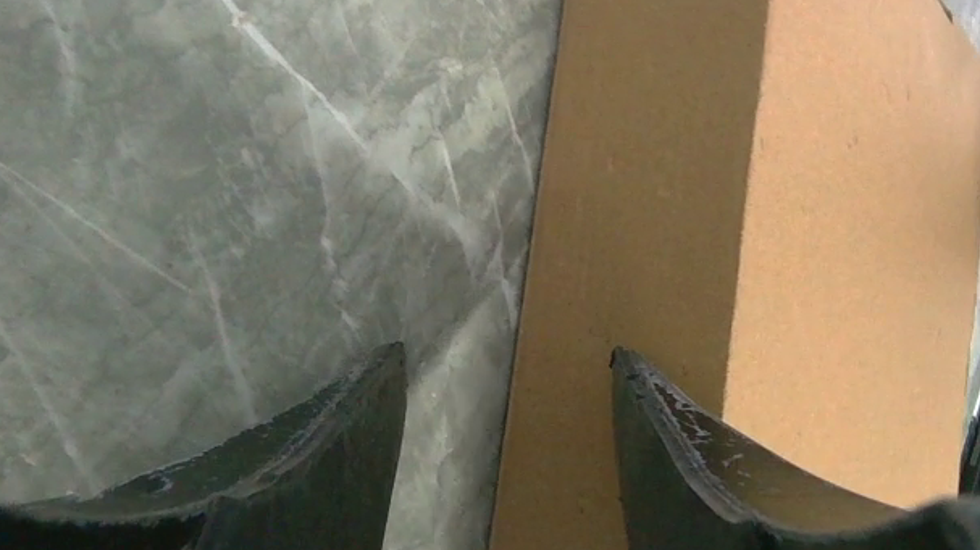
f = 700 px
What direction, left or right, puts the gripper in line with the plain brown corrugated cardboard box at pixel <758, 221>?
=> The plain brown corrugated cardboard box at pixel <758, 221>? right.
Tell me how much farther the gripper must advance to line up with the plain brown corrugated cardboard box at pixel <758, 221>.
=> About 0.9 in, forward only.
